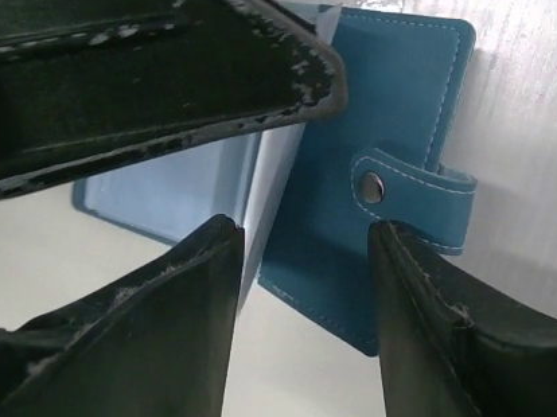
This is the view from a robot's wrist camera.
depth reading for the surface at [553, 70] (cm): 16.3
the surface at [495, 197]-to-surface at [363, 380] depth gap (cm): 2.8
depth of the surface at [302, 297] (cm): 17.7
